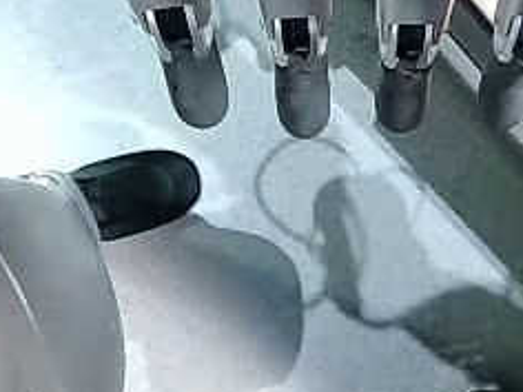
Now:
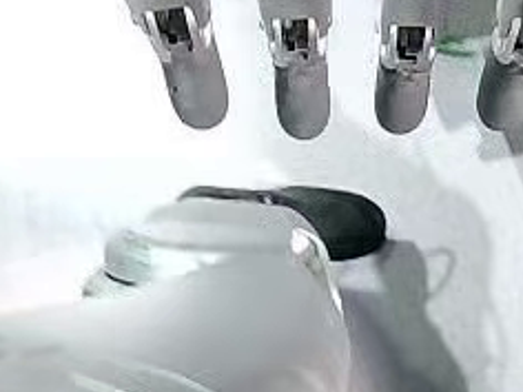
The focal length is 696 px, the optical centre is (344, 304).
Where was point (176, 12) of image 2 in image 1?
on the gripper
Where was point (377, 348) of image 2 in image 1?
[240, 286]
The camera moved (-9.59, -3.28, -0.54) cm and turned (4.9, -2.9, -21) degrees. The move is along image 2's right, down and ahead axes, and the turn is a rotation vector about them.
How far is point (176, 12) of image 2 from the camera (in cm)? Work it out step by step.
In image 1: it moves with the camera, so can't triangulate
Estimated depth: about 14.6 cm
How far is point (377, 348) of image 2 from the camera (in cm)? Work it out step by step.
In image 1: (240, 286)
Lens distortion: small
Without the rotation = (240, 286) rotated by (-4.9, 2.9, 21) degrees = (278, 315)
Disparity in x = 278 - 377 = -99 px
Pixels from centre = 278 - 344 = -66 px
Depth = (focal length * move right - pixels from centre * move ahead) / disparity = (696 * (-9.59) - (-66) * (-0.54)) / (-99) = (-6674.64 - 35.64) / (-99) = -6710.28 / (-99) = 67.8 cm
